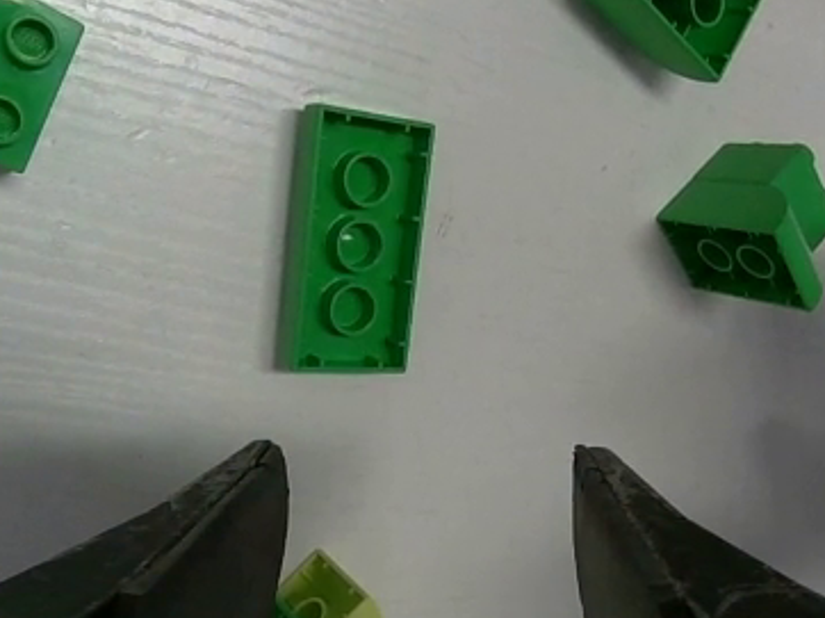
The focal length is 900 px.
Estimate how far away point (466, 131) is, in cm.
24.3
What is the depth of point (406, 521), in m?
0.260
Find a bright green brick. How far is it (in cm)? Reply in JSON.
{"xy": [363, 163], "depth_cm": 22.2}
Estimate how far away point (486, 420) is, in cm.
26.7
